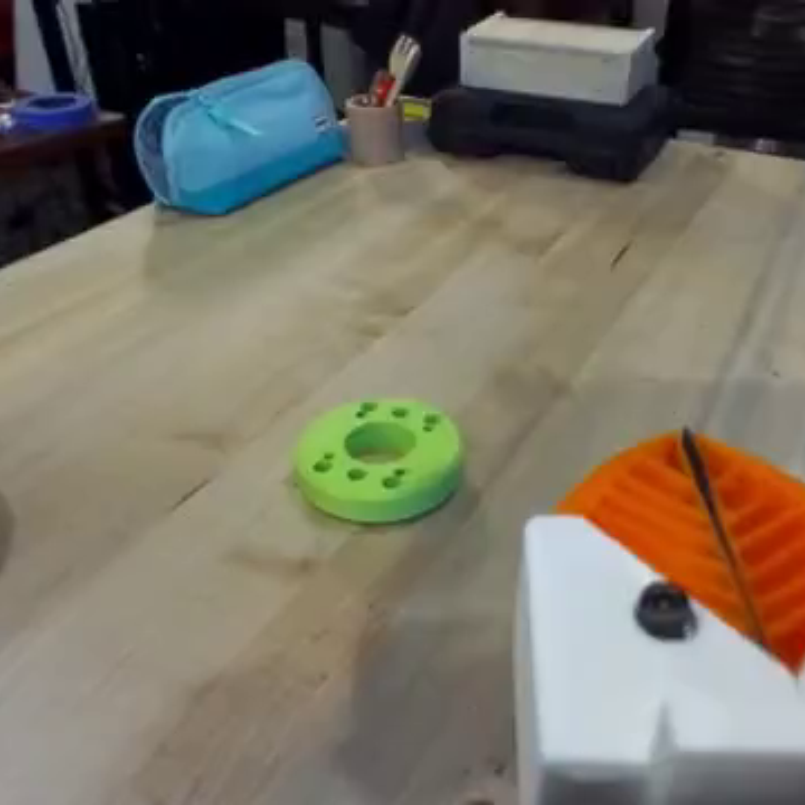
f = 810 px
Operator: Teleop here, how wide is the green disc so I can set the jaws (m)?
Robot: 0.085
